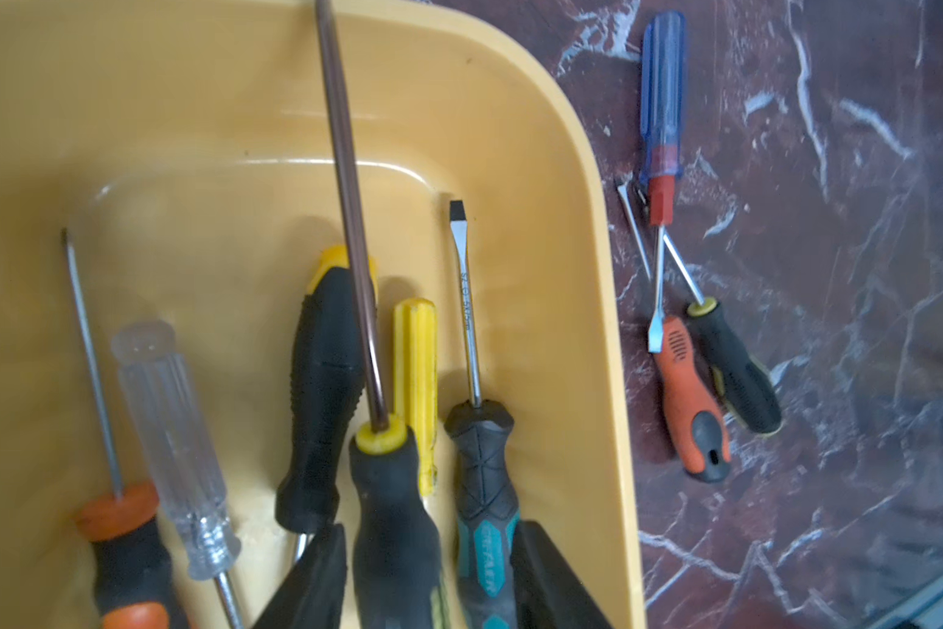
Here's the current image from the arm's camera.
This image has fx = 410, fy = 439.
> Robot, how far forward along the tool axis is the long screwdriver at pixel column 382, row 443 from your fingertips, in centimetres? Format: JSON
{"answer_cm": 1.4}
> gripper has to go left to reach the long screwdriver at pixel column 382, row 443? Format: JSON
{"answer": true}
